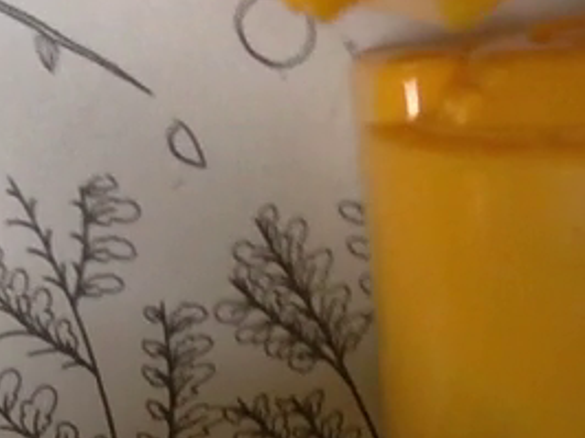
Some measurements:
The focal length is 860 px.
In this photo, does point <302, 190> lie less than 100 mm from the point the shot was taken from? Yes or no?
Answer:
yes
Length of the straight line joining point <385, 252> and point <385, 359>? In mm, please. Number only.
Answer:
9
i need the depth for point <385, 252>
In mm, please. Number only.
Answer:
66
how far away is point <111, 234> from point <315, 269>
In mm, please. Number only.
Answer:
18
